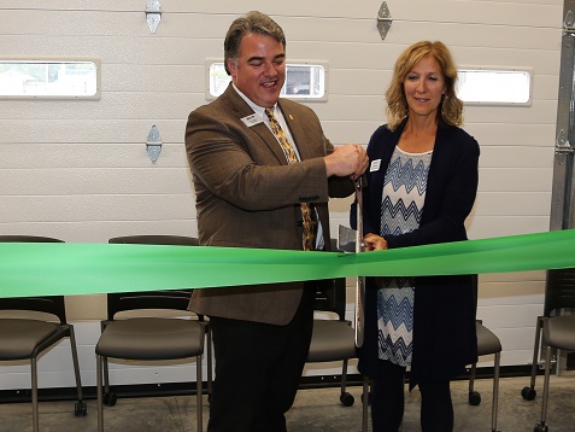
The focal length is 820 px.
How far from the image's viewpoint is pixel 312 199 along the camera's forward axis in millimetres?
2912

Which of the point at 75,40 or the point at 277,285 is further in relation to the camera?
the point at 75,40

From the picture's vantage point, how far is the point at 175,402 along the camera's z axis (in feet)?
17.0

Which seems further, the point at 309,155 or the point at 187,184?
the point at 187,184

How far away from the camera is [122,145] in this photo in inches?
203

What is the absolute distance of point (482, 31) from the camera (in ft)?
18.1

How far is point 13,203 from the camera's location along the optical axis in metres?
5.06

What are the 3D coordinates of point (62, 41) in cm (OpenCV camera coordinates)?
(-137, -106, 501)

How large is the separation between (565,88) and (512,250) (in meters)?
3.13

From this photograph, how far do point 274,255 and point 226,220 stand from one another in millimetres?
273

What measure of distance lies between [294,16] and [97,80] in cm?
131

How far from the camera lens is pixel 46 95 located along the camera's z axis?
503cm

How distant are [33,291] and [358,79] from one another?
3264 millimetres

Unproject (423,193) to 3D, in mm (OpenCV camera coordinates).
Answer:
(552, -89, 3326)

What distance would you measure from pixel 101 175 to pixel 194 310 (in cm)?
226

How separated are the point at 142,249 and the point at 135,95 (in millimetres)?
2603

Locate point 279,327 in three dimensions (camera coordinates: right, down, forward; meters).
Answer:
(-0.03, 0.43, 3.13)

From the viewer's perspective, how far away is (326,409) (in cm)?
504

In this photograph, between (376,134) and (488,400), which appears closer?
(376,134)

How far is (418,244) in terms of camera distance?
3233 mm

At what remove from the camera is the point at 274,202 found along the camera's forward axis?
290 centimetres
